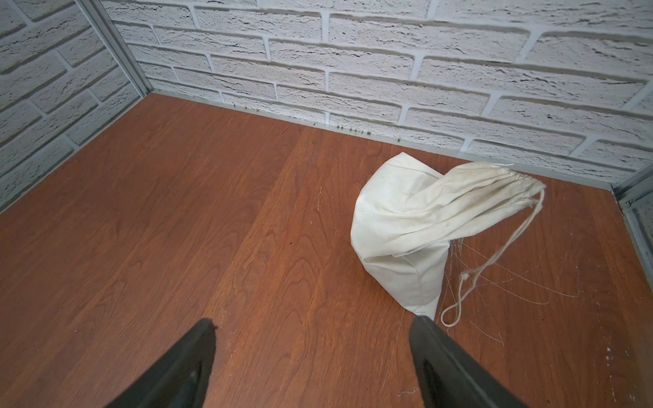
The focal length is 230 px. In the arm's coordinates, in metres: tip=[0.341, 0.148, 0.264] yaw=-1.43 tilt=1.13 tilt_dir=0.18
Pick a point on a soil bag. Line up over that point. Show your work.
Soil bag: pixel (406, 232)
Going straight down, the gripper lands at: (329, 373)
Gap right in the picture ≈ 0.088 m
Gap up in the picture ≈ 0.108 m
Picture right, in the arm's axes = (cos(yaw), sin(yaw)) = (cos(-1.43), sin(-1.43)) = (0.140, -0.990)
Picture up, in the arm's axes = (-sin(yaw), cos(yaw)) = (0.990, 0.140)
Move = gap right · picture right + gap up · picture up = 0.088 · (0.140, -0.990) + 0.108 · (0.990, 0.140) = (0.119, -0.072) m
Target = tip + move = (0.341, 0.148) + (0.119, -0.072) = (0.460, 0.076) m
Distance to move = √(0.119² + (-0.072)²) = 0.139 m
Lined up before moving (within 0.02 m)? 0.139 ≥ 0.02, so no
